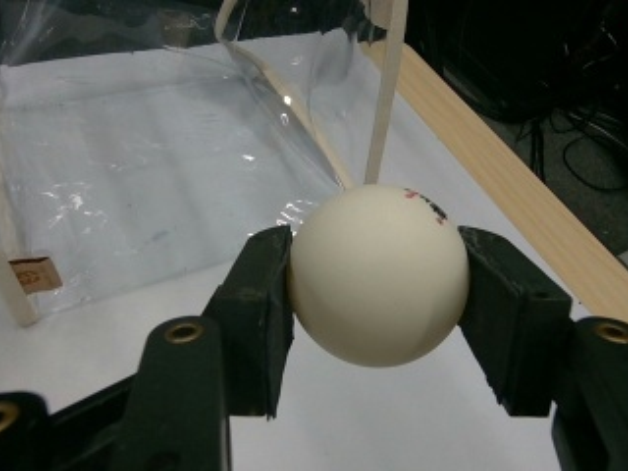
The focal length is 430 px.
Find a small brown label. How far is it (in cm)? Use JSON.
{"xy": [38, 275], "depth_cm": 22.8}
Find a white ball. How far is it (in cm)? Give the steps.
Position in the image: (377, 275)
Edges: (378, 185), (378, 366)
Size in pixels = 366 − 185 = 181 px
Actual size ≈ 3.7 cm
Depth = focal length × actual size ÷ size in pixels = 430 × 3.7 ÷ 181 = 8.8 cm
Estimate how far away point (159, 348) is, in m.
0.065
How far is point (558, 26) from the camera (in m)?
1.308
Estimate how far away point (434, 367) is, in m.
0.283
